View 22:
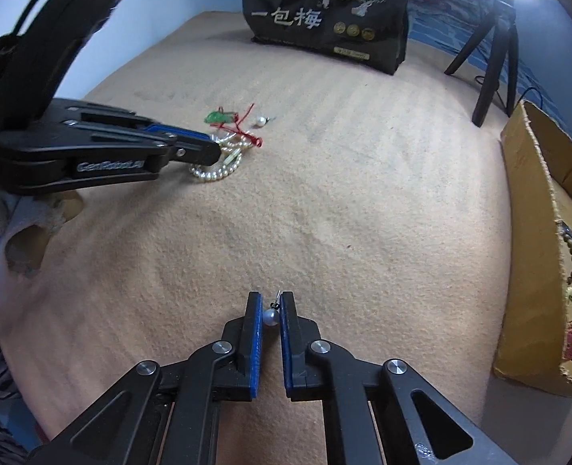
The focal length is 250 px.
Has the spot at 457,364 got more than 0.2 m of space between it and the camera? no
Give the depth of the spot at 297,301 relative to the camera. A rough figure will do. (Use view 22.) 0.13 m
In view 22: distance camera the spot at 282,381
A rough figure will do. 0.11 m
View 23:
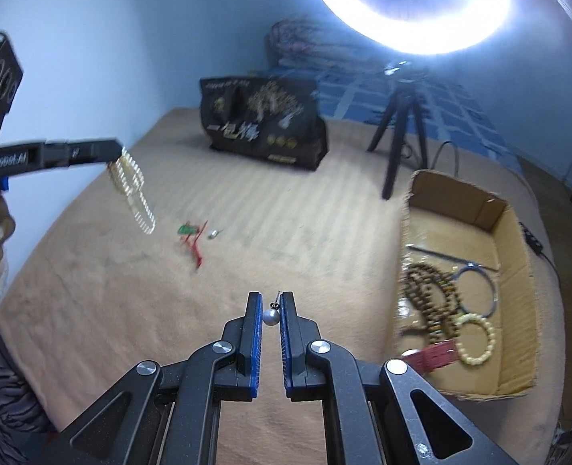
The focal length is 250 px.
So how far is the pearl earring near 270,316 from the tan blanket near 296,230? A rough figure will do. 0.21 m
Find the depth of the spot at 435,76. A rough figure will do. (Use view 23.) 1.00 m
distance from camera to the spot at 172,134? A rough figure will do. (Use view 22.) 0.13 m
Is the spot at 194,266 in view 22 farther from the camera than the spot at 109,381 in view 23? no
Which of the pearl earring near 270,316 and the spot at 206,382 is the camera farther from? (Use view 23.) the pearl earring near 270,316
